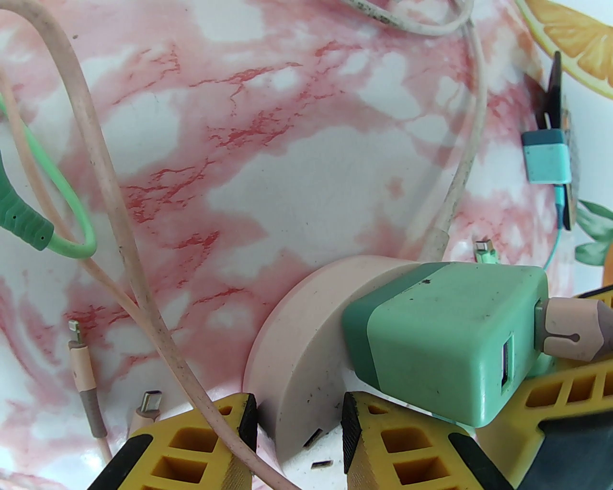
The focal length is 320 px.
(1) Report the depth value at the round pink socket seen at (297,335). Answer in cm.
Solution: 9.0 centimeters
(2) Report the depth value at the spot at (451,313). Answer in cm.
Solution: 6.3 centimeters
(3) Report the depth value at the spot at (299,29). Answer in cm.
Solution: 10.9 centimeters
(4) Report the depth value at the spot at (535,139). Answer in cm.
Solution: 19.6 centimeters
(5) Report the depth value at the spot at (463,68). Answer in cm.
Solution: 16.5 centimeters
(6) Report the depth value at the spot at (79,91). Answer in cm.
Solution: 6.7 centimeters
